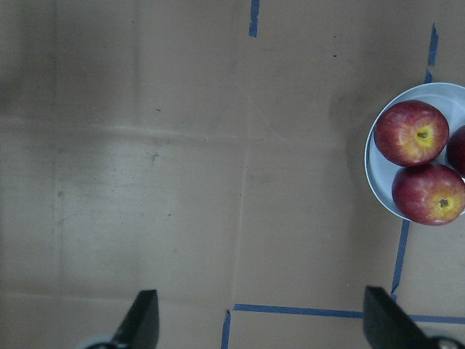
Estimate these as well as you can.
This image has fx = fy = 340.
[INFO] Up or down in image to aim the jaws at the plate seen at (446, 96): up
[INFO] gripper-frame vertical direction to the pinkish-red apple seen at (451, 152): up
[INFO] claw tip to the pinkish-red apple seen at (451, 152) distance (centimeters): 39
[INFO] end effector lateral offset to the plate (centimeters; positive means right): 27
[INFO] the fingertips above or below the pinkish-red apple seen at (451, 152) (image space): below
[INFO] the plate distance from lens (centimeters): 44
